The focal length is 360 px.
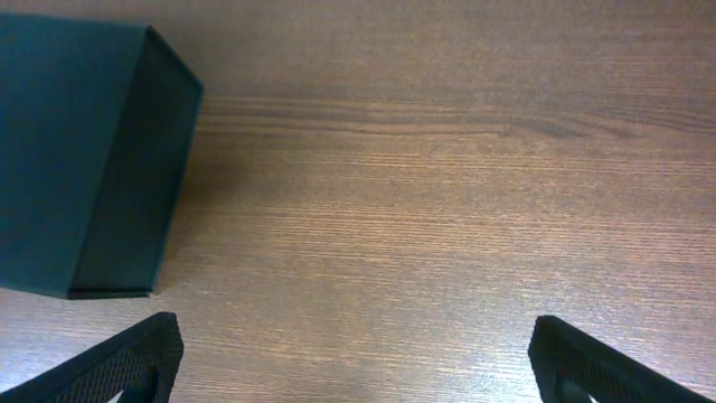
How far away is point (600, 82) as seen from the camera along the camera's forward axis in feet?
0.984

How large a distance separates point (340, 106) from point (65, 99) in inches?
7.62

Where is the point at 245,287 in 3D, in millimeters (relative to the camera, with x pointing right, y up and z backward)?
(-85, -68, -283)

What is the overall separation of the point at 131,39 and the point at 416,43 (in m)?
0.222

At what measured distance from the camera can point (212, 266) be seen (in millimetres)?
289

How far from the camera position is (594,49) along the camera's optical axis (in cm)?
30.7

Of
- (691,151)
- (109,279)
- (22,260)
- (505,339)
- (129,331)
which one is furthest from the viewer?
(691,151)

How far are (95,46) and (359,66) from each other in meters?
0.196

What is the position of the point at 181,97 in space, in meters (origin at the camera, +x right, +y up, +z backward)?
(-0.141, 0.083, -0.294)

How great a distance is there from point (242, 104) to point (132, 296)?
17.6 centimetres

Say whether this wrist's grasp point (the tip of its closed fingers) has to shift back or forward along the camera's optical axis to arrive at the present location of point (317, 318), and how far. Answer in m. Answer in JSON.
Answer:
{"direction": "forward", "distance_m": 0.179}

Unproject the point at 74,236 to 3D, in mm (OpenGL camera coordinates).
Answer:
(-167, -22, -214)

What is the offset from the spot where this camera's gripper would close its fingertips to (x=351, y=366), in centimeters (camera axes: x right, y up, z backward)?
(-0.2, -8.7, -17.0)

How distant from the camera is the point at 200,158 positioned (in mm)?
311

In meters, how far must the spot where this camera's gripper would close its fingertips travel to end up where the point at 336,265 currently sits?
0.188

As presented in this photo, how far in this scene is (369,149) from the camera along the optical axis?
301 mm

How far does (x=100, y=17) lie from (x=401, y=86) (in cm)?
30.4

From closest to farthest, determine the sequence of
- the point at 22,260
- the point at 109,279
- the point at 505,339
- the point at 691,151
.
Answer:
1. the point at 22,260
2. the point at 109,279
3. the point at 505,339
4. the point at 691,151

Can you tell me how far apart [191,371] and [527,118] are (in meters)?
0.331

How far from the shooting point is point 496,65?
31.0cm

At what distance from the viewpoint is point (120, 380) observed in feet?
0.236

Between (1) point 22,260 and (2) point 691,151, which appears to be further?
(2) point 691,151

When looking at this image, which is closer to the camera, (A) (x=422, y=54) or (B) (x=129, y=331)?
(B) (x=129, y=331)

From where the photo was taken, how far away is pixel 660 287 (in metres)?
0.262

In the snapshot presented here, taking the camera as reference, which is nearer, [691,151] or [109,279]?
[109,279]

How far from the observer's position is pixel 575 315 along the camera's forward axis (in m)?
0.262

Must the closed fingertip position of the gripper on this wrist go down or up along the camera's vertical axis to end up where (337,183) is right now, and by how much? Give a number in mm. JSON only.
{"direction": "up", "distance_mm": 49}
